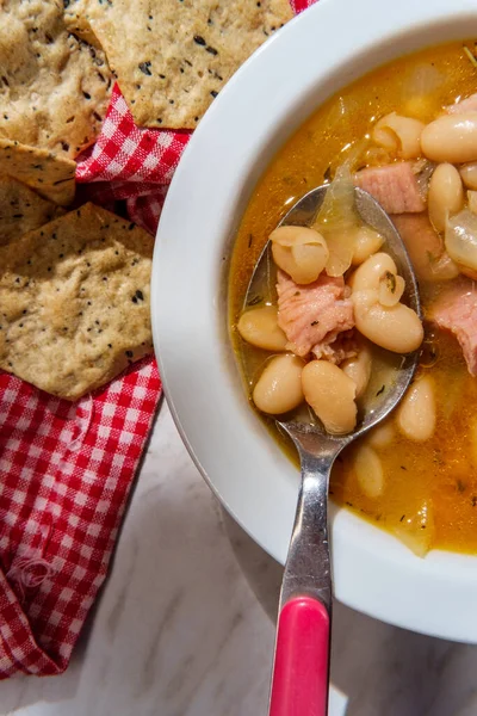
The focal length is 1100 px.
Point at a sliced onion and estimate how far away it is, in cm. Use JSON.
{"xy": [339, 221], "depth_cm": 24.7}
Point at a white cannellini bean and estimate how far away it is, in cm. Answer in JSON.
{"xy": [330, 395], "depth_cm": 24.0}
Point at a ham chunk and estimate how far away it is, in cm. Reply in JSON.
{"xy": [315, 316], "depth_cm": 23.8}
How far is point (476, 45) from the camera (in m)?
0.249
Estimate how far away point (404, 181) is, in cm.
24.6
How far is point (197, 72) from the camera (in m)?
0.272
